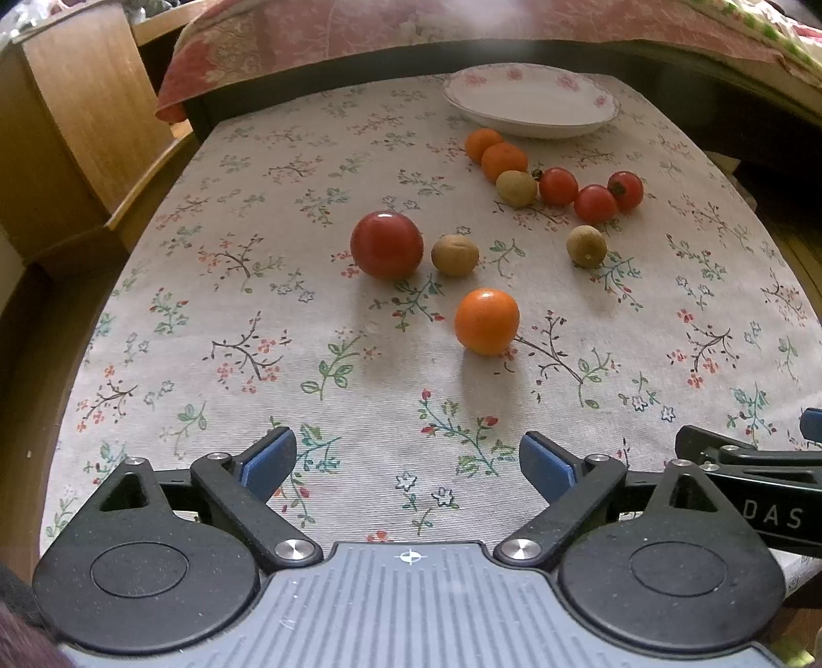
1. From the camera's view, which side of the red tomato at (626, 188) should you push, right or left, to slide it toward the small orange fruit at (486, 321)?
right
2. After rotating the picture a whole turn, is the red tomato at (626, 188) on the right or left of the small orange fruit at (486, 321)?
right
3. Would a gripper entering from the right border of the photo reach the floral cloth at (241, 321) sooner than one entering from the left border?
no
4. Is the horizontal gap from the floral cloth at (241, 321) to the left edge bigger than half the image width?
no
